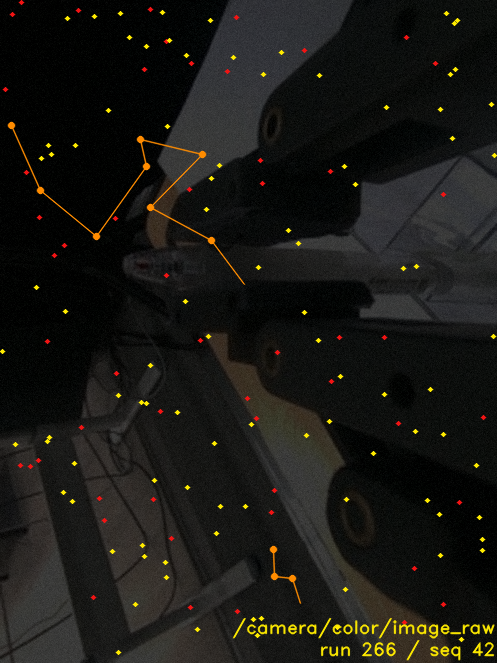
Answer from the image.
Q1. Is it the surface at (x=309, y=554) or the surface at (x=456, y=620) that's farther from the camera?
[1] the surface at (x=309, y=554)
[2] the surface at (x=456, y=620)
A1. 1

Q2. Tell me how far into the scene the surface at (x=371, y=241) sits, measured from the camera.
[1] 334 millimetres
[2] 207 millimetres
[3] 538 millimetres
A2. 1

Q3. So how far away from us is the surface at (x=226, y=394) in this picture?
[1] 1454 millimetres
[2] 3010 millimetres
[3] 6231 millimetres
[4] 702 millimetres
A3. 1

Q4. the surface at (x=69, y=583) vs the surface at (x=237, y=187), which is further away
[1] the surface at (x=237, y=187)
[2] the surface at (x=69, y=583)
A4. 2

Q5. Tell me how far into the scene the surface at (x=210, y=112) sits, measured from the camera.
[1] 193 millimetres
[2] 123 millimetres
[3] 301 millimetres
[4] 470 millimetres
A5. 4

